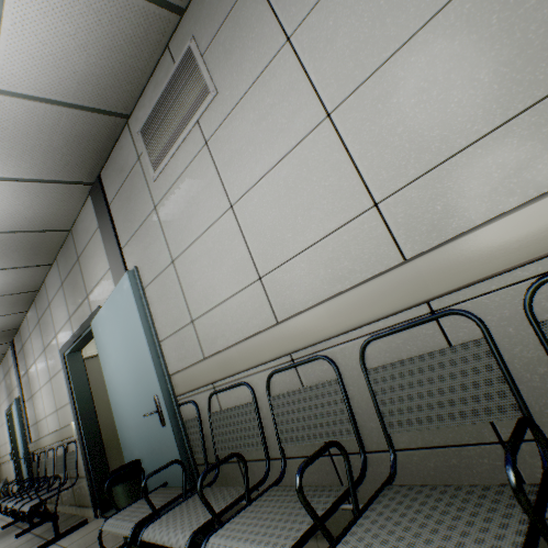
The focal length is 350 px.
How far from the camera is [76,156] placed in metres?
3.05

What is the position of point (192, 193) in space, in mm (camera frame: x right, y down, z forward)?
(-574, -568, 2402)

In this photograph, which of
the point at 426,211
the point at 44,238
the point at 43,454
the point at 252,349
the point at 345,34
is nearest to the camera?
the point at 426,211

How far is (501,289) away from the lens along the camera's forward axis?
1.26 metres

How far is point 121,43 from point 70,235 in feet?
8.99

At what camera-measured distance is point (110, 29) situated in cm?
210

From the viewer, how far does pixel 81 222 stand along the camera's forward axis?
394 centimetres

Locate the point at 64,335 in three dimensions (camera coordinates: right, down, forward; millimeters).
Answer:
(-2936, 845, 4839)

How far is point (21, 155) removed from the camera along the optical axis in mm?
2783

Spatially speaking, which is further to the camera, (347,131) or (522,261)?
(347,131)

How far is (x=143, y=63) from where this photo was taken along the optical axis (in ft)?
7.97

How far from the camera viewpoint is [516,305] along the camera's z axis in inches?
48.7

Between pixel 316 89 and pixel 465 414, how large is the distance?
1479 millimetres

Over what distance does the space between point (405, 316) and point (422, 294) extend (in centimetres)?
14

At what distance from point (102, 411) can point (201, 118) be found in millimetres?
4488

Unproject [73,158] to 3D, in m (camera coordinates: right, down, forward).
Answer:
(-1.84, -1.06, 3.06)

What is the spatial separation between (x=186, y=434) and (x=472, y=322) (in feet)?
6.67

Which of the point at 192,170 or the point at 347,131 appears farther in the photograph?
the point at 192,170

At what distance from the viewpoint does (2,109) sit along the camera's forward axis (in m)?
2.33

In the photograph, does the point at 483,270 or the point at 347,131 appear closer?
the point at 483,270

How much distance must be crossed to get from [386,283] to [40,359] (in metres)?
6.47

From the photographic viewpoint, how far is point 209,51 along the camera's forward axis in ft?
6.90

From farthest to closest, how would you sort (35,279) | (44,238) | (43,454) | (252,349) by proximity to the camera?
(43,454) → (35,279) → (44,238) → (252,349)
